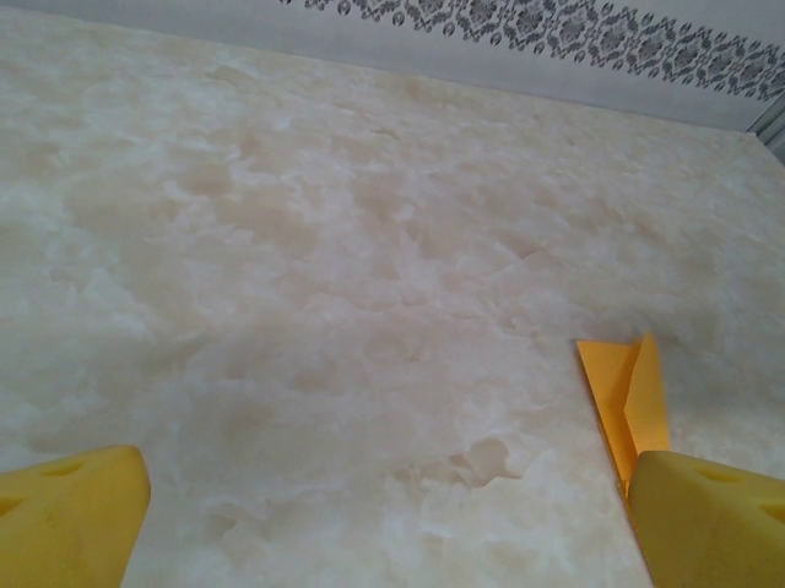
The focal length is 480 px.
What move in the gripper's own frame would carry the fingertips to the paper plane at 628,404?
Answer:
Right by 159 millimetres; down by 131 millimetres; forward by 186 millimetres
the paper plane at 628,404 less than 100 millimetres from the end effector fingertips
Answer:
No
